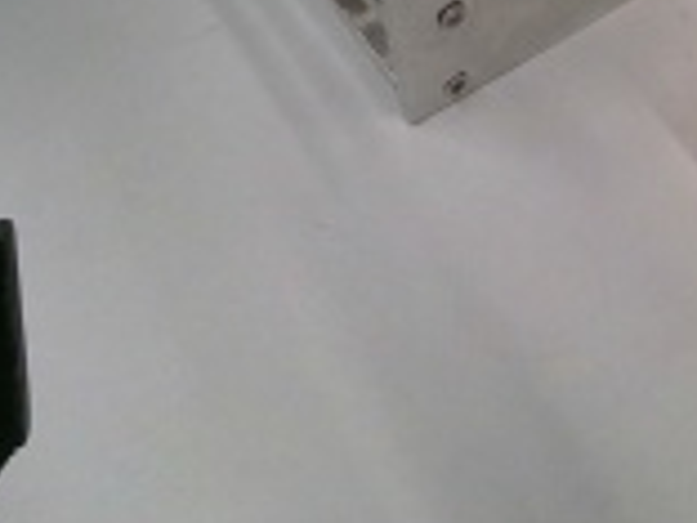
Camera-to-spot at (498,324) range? Around 9.9 inches.
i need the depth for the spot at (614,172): Around 10.4 inches.
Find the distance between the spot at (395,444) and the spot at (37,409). Around 3.7 inches.
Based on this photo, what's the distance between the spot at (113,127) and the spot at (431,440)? Around 5.4 inches.
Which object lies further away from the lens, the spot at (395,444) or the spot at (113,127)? The spot at (113,127).
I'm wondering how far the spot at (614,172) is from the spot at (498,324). Around 2.2 inches.
